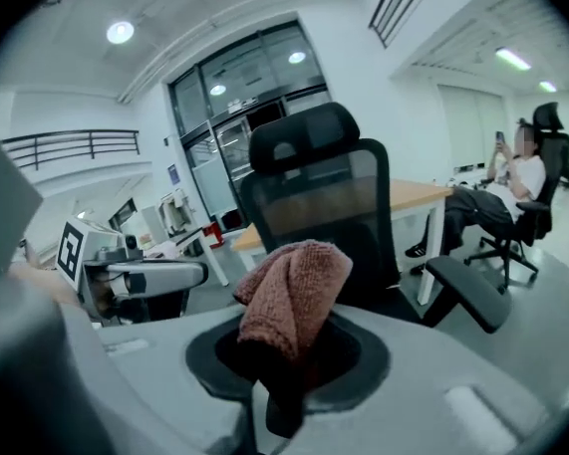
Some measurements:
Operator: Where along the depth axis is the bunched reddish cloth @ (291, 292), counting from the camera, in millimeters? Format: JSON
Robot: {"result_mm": 70}
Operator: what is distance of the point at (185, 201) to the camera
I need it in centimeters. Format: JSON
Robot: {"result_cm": 302.6}
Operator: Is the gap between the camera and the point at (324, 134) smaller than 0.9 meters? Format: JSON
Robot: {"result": true}
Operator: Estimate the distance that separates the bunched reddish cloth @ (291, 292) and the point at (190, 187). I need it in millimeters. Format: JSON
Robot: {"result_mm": 3829}
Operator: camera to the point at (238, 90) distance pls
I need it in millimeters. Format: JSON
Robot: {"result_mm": 2470}
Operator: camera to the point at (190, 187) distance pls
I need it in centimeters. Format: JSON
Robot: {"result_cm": 309.9}
